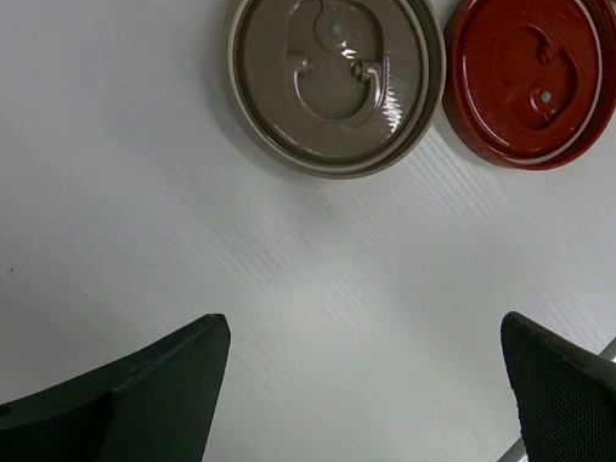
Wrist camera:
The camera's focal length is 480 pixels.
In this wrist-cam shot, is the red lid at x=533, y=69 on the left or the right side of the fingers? Right
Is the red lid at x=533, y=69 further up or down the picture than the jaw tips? Up
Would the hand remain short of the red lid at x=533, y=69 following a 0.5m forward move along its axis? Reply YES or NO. NO
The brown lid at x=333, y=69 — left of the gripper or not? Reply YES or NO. YES
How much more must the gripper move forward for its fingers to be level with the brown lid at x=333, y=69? 6.1in
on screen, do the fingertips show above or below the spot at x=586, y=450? Above
